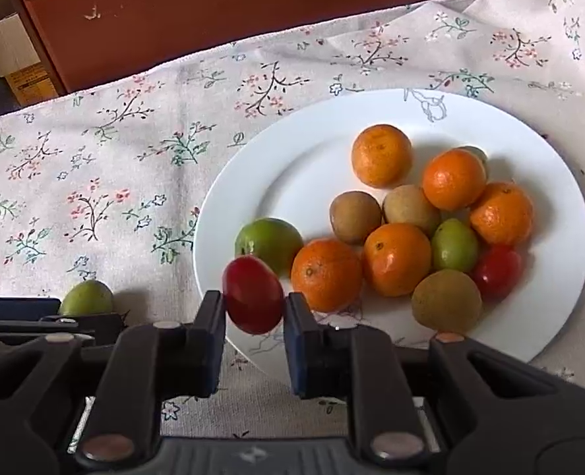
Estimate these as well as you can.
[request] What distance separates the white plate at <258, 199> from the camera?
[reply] Approximately 27.4 cm.
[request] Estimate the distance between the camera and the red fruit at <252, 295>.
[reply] Approximately 14.1 cm.
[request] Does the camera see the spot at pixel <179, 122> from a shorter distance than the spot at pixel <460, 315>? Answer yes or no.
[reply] No.
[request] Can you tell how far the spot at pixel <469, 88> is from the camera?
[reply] Approximately 30.2 cm.
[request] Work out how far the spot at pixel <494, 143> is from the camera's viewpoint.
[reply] Approximately 26.5 cm.
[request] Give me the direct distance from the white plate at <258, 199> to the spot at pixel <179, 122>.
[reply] Approximately 11.8 cm.
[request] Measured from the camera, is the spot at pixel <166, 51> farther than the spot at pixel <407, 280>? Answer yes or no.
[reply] Yes.
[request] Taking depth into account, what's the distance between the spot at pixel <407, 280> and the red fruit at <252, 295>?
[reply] Approximately 9.1 cm.
